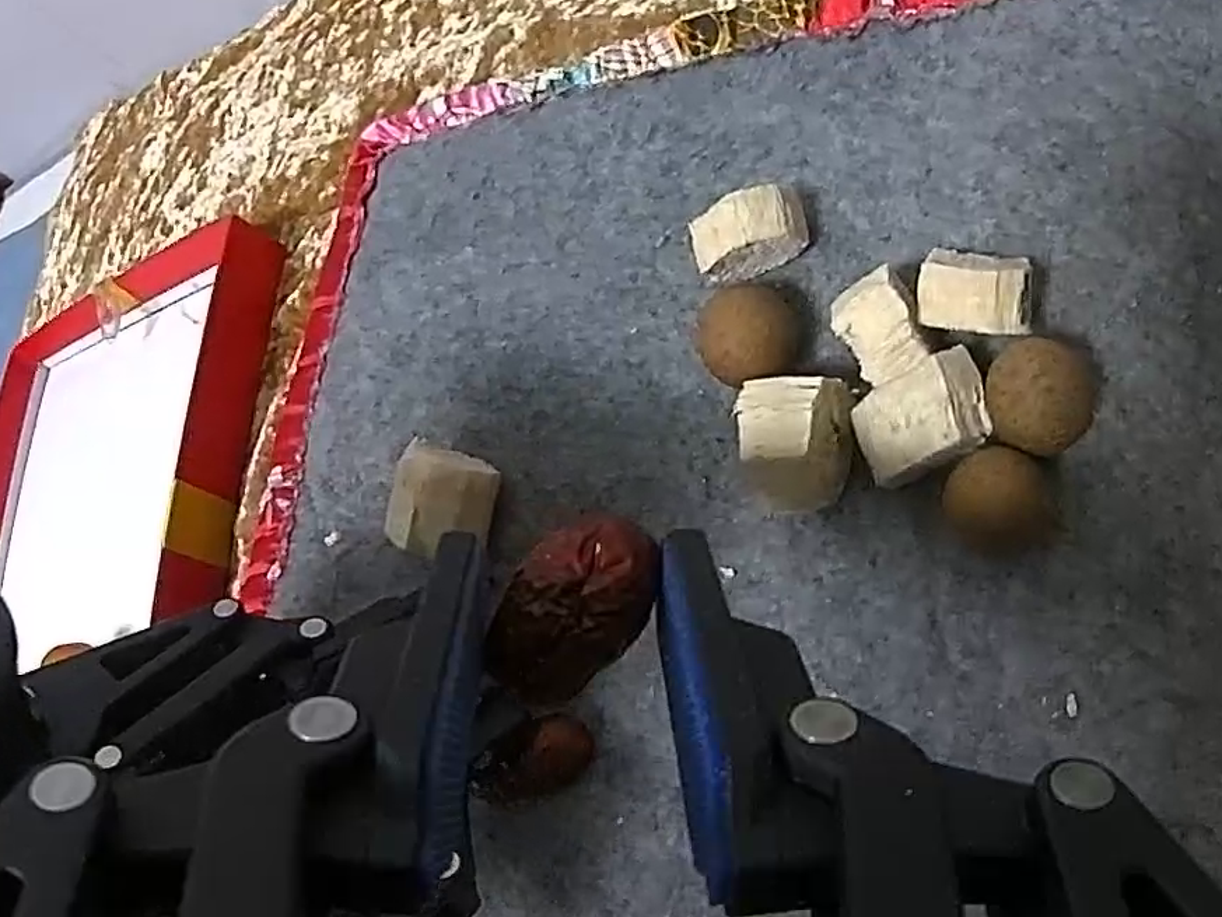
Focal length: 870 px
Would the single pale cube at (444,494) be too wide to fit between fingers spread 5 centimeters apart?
No
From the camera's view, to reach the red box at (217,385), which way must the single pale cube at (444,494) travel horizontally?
left
